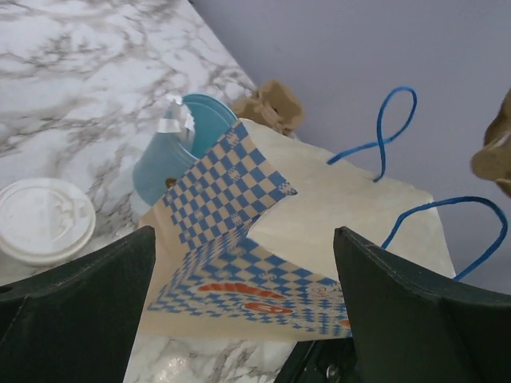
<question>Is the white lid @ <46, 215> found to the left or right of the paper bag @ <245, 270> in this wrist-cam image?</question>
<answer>left</answer>
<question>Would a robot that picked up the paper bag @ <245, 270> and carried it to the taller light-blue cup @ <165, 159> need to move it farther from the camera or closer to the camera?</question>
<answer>farther</answer>
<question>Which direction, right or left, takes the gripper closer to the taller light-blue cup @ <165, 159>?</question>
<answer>left</answer>
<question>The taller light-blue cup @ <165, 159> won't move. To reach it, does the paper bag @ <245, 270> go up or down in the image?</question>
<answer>up</answer>
